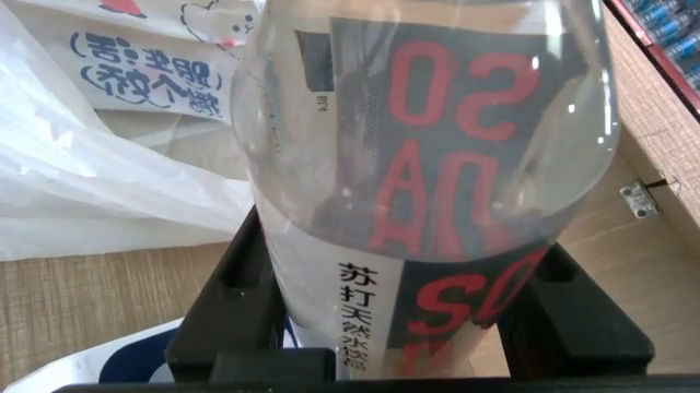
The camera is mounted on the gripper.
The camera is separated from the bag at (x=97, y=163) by 12.2 cm.
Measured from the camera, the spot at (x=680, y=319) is 27.5 cm away.
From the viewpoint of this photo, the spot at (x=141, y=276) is 18.4 cm away.
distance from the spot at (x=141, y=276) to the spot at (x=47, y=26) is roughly 16.4 cm
